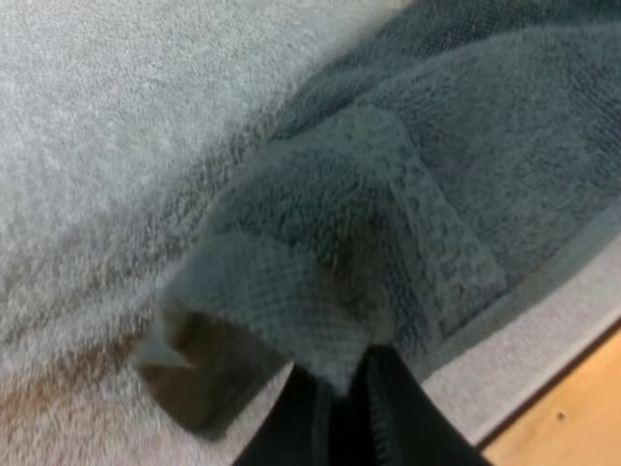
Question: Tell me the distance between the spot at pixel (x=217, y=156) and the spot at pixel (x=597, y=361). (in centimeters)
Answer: 25.5

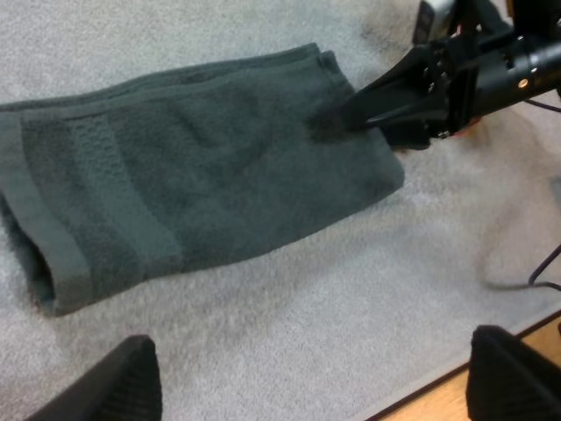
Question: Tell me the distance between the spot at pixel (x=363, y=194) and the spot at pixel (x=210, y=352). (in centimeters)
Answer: 18.5

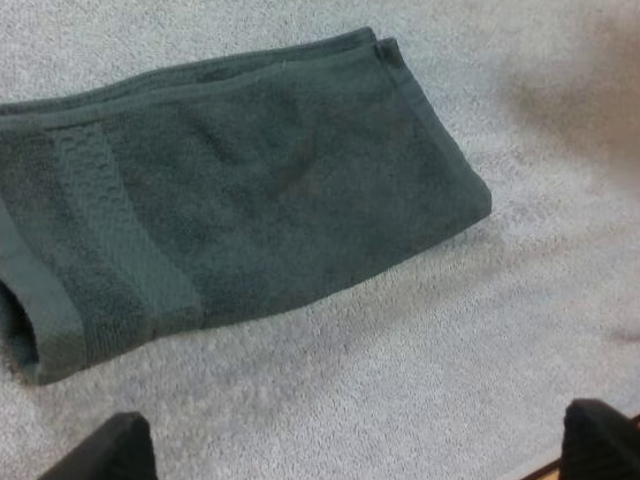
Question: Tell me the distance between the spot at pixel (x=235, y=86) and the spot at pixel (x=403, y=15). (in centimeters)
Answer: 15.6

